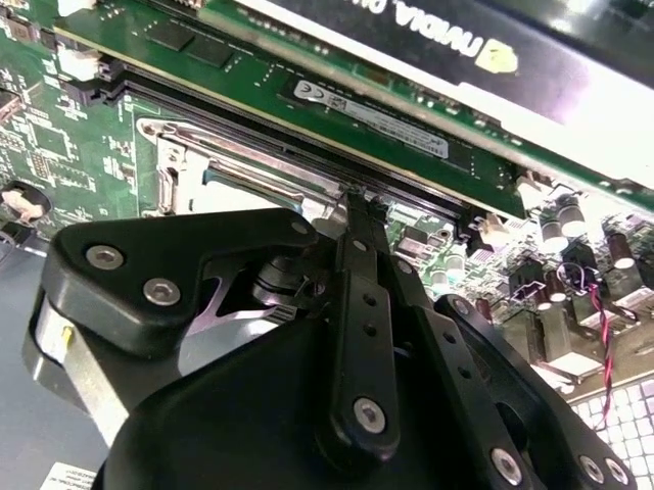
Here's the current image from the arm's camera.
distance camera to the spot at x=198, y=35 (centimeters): 11.6
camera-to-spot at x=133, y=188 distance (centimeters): 18.7
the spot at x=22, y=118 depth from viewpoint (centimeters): 16.9
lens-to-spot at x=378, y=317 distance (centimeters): 8.6
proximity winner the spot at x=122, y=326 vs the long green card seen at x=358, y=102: spot at x=122, y=326
